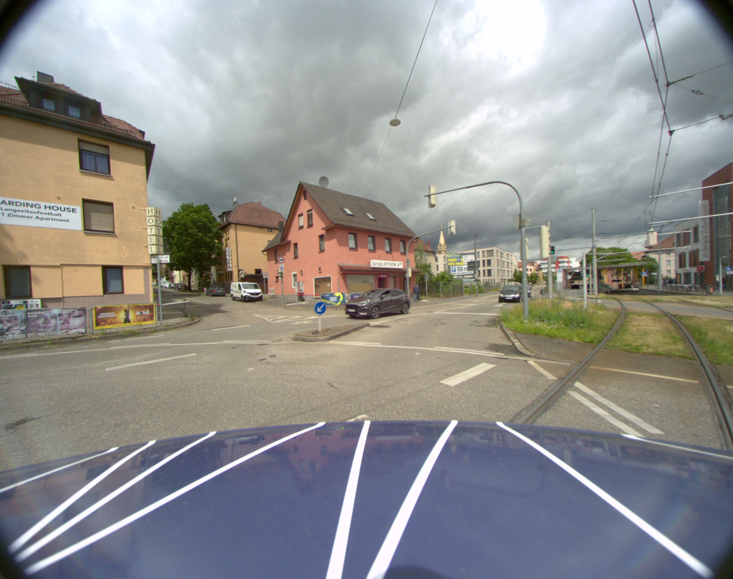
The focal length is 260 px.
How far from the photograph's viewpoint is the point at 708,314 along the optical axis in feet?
47.6

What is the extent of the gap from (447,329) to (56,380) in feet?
36.0

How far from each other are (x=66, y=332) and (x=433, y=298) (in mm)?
28567

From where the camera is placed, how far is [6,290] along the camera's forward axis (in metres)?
9.75

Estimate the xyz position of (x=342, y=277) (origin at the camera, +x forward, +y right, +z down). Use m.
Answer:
(20.39, -2.03, -1.17)

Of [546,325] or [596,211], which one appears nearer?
[546,325]

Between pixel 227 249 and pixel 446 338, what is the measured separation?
38.3 m

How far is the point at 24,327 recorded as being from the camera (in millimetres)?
7816

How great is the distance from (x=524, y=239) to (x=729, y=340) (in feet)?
20.3

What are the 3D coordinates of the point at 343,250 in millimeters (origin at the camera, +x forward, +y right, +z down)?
(20492, -1975, -3297)

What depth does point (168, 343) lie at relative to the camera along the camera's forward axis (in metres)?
8.53

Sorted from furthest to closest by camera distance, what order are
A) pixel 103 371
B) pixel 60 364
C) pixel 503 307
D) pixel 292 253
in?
1. pixel 292 253
2. pixel 503 307
3. pixel 60 364
4. pixel 103 371

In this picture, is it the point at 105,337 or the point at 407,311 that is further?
the point at 407,311

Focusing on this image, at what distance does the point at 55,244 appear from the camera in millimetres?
10414

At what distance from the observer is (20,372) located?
5576 millimetres

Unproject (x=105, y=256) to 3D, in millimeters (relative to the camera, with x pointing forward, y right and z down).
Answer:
(11377, -11602, -1579)

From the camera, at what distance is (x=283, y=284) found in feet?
90.0

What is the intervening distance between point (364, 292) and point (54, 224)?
56.3 feet

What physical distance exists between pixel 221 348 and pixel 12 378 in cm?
372

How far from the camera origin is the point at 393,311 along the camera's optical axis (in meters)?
14.0

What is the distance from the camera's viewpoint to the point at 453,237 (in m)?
19.0

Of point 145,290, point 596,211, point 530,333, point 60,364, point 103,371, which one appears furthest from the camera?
point 596,211

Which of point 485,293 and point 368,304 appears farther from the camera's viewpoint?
point 485,293
